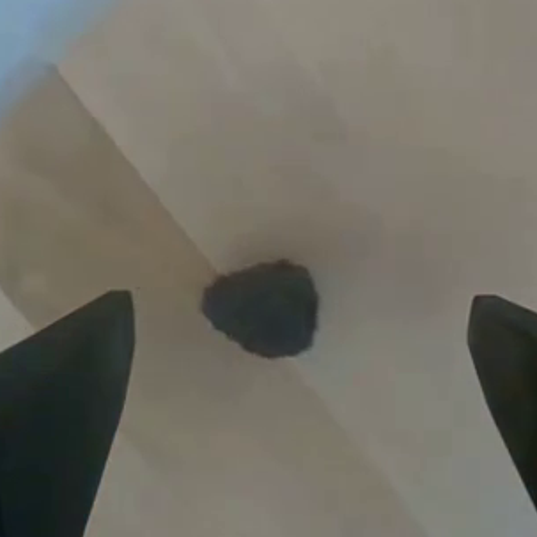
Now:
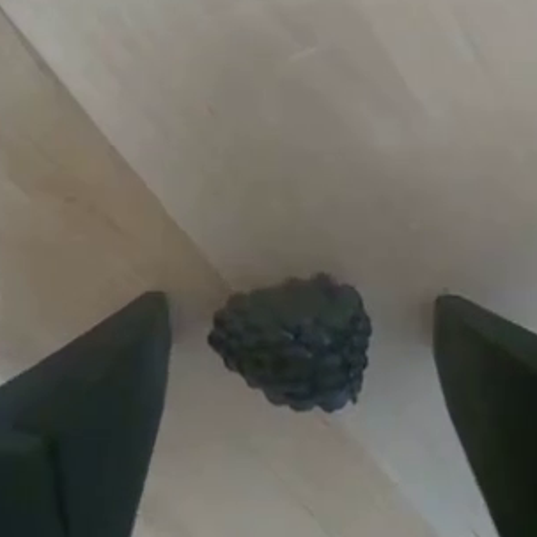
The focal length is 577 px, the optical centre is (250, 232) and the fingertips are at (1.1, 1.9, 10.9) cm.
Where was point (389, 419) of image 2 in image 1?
[332, 363]
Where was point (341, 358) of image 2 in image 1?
[300, 320]
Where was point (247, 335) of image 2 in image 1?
[229, 305]
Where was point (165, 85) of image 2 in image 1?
[172, 133]
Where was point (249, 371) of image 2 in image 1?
[231, 329]
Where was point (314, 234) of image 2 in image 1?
[276, 232]
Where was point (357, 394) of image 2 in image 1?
[310, 345]
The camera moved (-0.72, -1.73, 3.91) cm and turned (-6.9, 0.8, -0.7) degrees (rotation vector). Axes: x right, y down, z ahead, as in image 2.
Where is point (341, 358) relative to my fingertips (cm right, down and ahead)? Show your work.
Match in image 1: (300, 320)
Lens distortion: small
Without the rotation = (300, 320) rotated by (6.9, -0.8, 0.7) degrees = (291, 250)
Parallax in y = 250 − 358 = -108 px
Pixels from centre = 250 − 232 = 18 px
Depth = (focal length × move down − pixels from centre × move ahead) / parallax = (577 × (-1.73) − 18 × 3.91) / (-108) = (-998.21 − 70.38) / (-108) = -1068.59 / (-108) = 9.9 cm
Right of the camera = (x − centre x) × depth / focal length = (341 − 250) × 9.9 / 577 = 1.6 cm
Down from the camera = (y − centre y) × depth / focal length = (358 − 232) × 9.9 / 577 = 2.2 cm
From the fingertips = (right, down, depth) − fingertips = (1.6, 2.2, 9.9) − (1.1, 1.9, 10.9) = (0.5, 0.3, -1.0) cm
Is that point where the fingertips would close? yes
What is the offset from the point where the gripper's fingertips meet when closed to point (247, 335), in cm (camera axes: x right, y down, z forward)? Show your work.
Match in image 1: (229, 305)
Lens distortion: small
Without the rotation = (229, 305) rotated by (6.9, -0.8, 0.7) degrees = (221, 235)
Parallax in y = 235 − 335 = -100 px
Pixels from centre = 235 − 232 = 3 px
Depth = (focal length × move down − pixels from centre × move ahead) / parallax = (577 × (-1.73) − 3 × 3.91) / (-100) = (-998.21 − 11.73) / (-100) = -1009.94 / (-100) = 10.1 cm
Right of the camera = (x − centre x) × depth / focal length = (247 − 250) × 10.1 / 577 = -0.1 cm
Down from the camera = (y − centre y) × depth / focal length = (335 − 232) × 10.1 / 577 = 1.8 cm
From the fingertips = (right, down, depth) − fingertips = (-0.1, 1.8, 10.1) − (1.1, 1.9, 10.9) = (-1.2, -0.1, -0.8) cm
Is that point where the fingertips would close? yes
